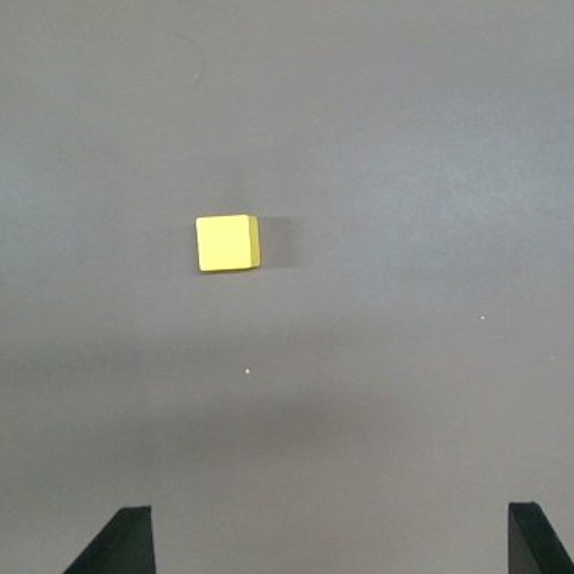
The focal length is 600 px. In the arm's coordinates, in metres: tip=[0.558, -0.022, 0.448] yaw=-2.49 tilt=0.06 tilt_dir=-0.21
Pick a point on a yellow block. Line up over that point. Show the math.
Yellow block: at (227, 238)
Going straight down, the gripper lands at: (375, 325)
Offset right in the image ≈ -0.134 m
Offset up in the image ≈ 0.087 m
Image right, in the arm's axes = (cos(yaw), sin(yaw)) = (cos(-2.49), sin(-2.49)) = (-0.795, -0.606)
Image up, in the arm's axes = (-sin(yaw), cos(yaw)) = (0.606, -0.795)
Move = offset right · image right + offset up · image up = -0.134 · (-0.795, -0.606) + 0.087 · (0.606, -0.795) = (0.159, 0.012) m
Target = tip + move = (0.558, -0.022) + (0.159, 0.012) = (0.717, -0.010) m
Distance to move = √(0.159² + 0.012²) = 0.159 m
Lined up already (within 0.02 m)? 0.159 ≥ 0.02, so no
